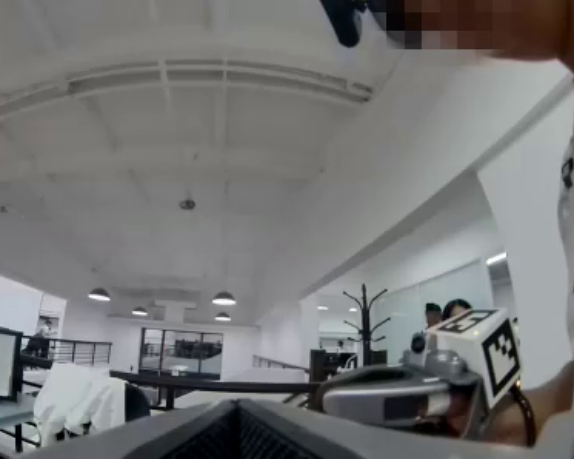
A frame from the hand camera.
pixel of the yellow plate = No yellow plate in view
point (142, 351) camera distance = 18 ft
estimated depth of the garment near (82, 402) = 1 ft
